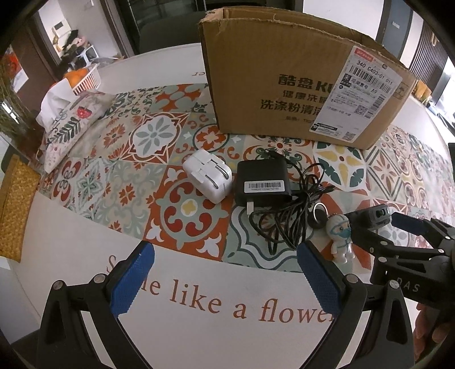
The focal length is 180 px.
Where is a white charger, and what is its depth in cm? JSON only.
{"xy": [207, 172], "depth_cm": 15.5}
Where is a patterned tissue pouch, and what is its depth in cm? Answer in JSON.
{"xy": [87, 104], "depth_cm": 24.8}
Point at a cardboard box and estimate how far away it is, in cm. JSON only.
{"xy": [285, 73], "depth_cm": 12.7}
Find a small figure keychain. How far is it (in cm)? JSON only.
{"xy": [337, 227], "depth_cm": 14.5}
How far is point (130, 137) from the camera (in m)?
0.25
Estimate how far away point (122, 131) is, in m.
0.26
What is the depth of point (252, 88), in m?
0.15
